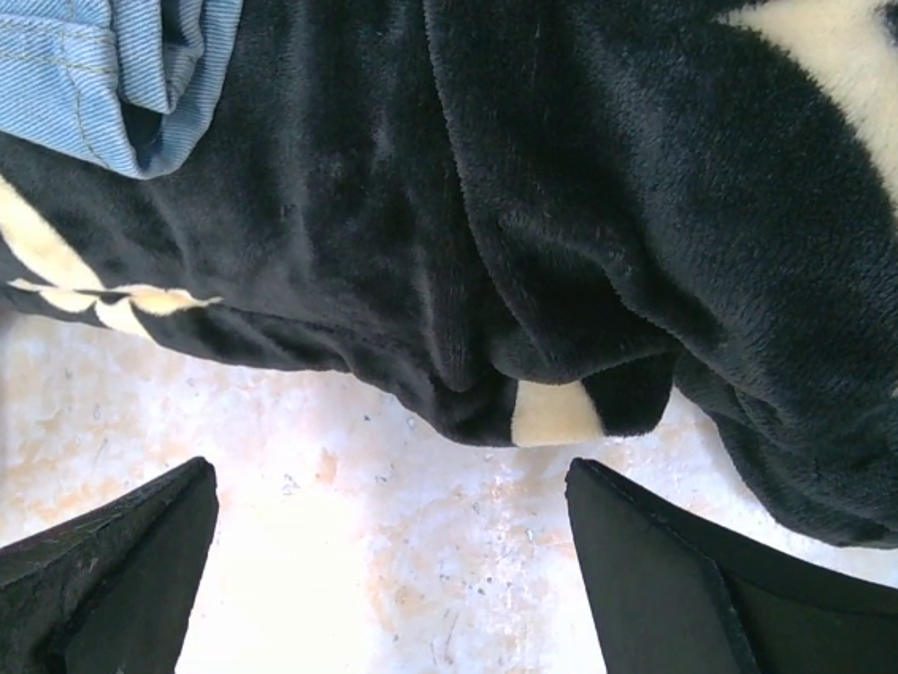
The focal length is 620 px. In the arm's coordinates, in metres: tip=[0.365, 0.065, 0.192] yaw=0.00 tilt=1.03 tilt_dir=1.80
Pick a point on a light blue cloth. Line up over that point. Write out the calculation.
Light blue cloth: pixel (113, 83)
Going straight down, the gripper lands at: (522, 466)
Gap right in the picture ~ -0.066 m
Gap up in the picture ~ 0.096 m
Picture right, in the arm's axes = (cos(yaw), sin(yaw)) = (cos(0.00), sin(0.00)) = (1.000, 0.000)
Picture up, in the arm's axes = (-sin(yaw), cos(yaw)) = (0.000, 1.000)
Move = gap right * picture right + gap up * picture up = -0.066 * (1.000, 0.000) + 0.096 * (0.000, 1.000) = (-0.066, 0.096) m
New position = tip + move = (0.365, 0.065) + (-0.066, 0.096) = (0.299, 0.161) m
Distance to move = sqrt((-0.066)**2 + 0.096**2) = 0.116 m
Lined up before moving (within 0.02 m)? 0.116 >= 0.02, so no
